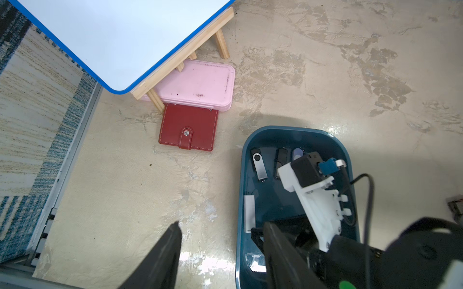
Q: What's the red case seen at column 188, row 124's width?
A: 10.1 cm.
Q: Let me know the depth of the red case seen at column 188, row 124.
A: 30.6 cm.
